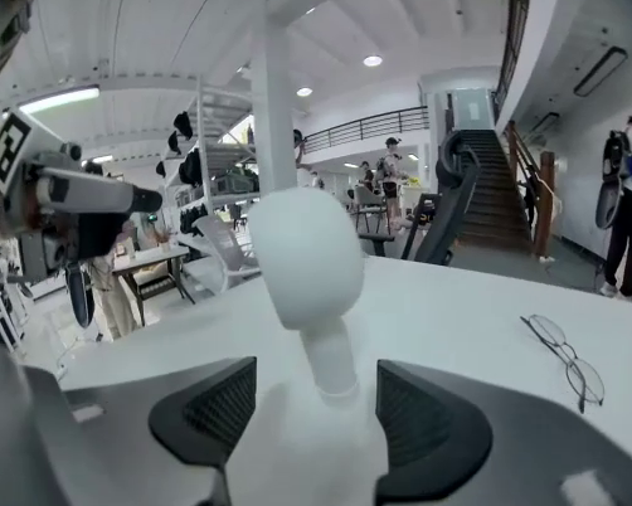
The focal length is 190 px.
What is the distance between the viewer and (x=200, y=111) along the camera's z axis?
3.595 ft

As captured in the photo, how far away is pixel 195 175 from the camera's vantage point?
124.4 centimetres

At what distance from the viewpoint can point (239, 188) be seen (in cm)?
146.7

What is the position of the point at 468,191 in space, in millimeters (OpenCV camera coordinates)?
(430, -180, 446)

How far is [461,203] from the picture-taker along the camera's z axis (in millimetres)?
466

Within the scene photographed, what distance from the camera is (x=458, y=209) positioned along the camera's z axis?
47.6cm

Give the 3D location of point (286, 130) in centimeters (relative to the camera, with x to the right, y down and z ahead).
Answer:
(-23.6, -100.5, 141.4)

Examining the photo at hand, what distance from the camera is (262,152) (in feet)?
4.631

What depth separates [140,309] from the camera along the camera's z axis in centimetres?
123.2

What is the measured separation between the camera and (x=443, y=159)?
1.616 ft

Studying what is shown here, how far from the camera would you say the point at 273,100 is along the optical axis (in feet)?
4.186
